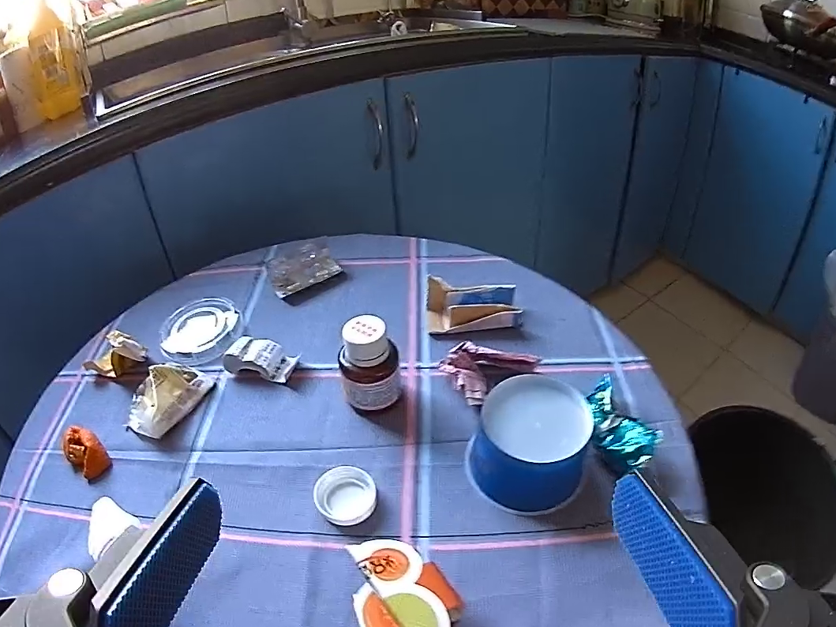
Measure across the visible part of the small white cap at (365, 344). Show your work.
Actual size ≈ 3.4 cm
Opposite edges: (360, 316), (370, 364)
Apparent size = √((370 - 360)² + (364 - 316)²) = 49 px
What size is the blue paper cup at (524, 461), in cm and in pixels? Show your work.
Actual size ≈ 8.9 cm
Opposite edges: (508, 508), (554, 379)
Apparent size = √((554 - 508)² + (508 - 379)²) = 137 px
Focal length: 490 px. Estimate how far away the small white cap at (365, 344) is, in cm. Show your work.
Depth = focal length × actual size / apparent size = 490 × 3.4 / 49 = 34.0 cm
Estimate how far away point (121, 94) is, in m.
0.739
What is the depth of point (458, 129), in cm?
77.1
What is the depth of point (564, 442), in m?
0.274
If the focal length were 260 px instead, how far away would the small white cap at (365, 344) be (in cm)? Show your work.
Depth = focal length × actual size / apparent size = 260 × 3.4 / 49 = 18.0 cm
